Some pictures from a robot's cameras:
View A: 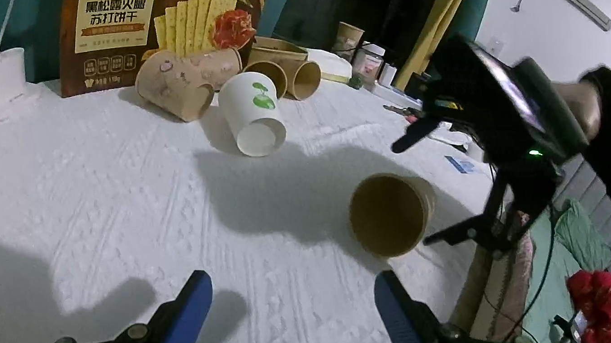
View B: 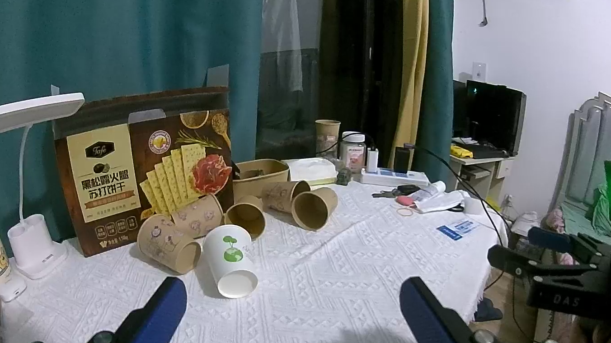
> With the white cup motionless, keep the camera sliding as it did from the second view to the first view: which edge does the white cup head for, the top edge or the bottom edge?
the top edge
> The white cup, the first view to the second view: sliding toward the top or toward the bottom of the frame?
toward the bottom
